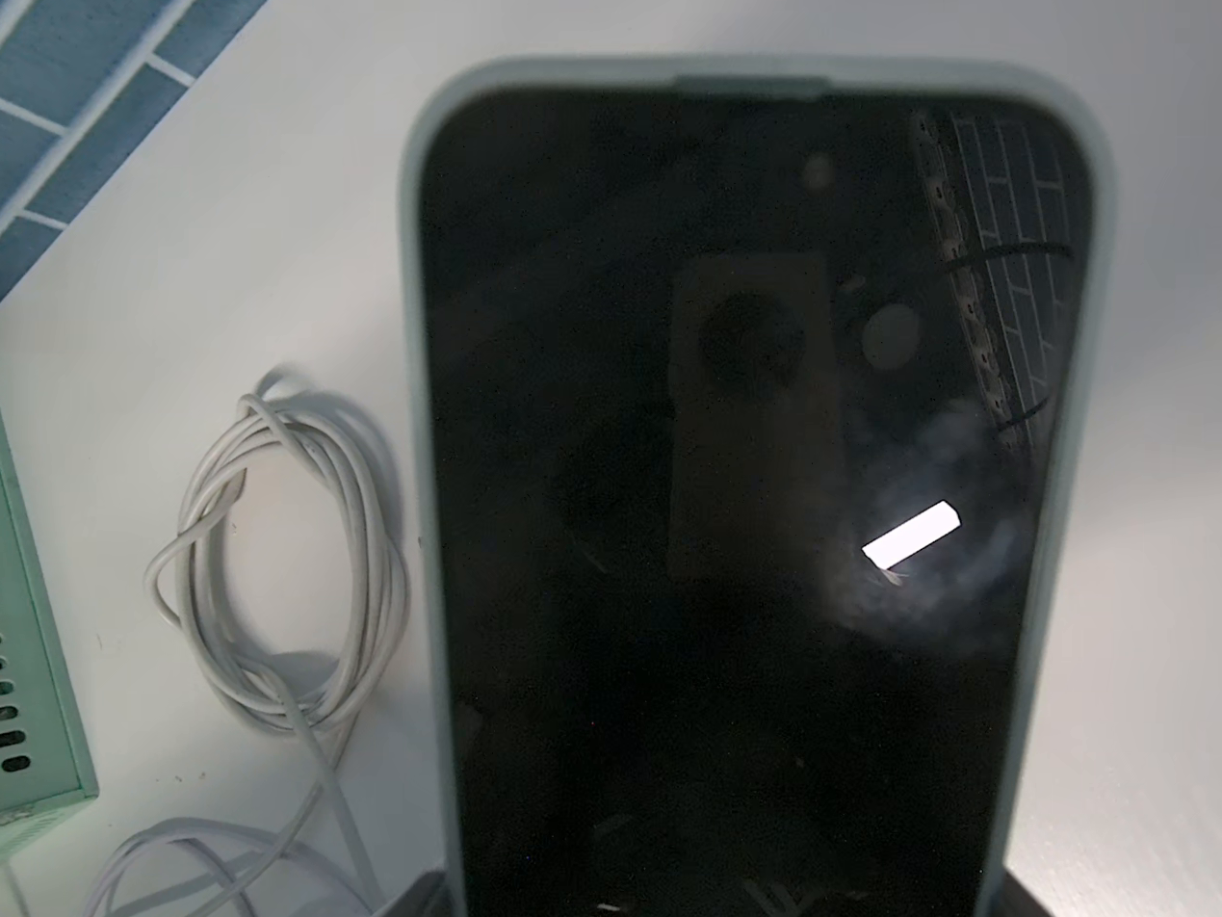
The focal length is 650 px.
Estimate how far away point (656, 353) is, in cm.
6.8
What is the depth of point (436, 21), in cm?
26.1
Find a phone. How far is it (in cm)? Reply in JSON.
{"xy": [672, 604], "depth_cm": 7.4}
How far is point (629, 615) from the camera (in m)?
0.07
